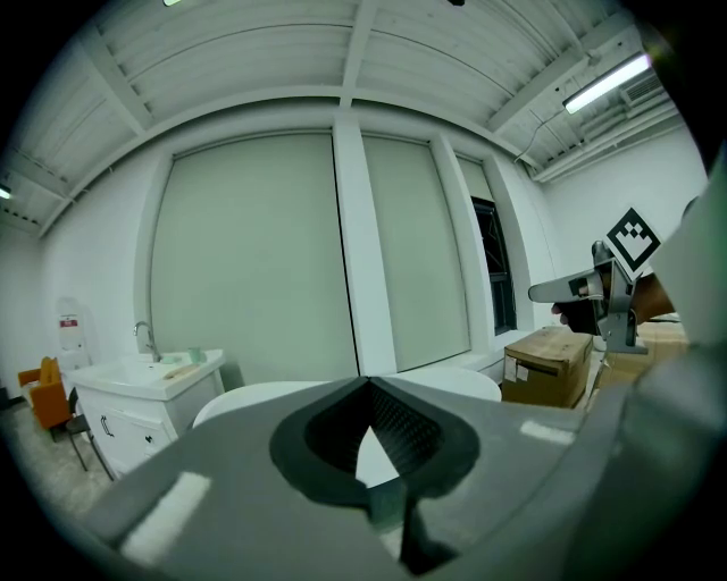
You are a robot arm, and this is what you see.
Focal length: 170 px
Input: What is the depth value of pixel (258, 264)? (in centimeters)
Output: 97.4 cm
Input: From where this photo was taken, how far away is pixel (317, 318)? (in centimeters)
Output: 104.9 cm
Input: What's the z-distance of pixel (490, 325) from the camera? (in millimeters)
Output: 1176 mm
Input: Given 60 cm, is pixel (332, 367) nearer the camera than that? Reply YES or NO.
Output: NO
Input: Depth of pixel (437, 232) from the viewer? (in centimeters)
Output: 131.7 cm
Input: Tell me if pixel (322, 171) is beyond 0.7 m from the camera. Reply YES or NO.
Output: YES
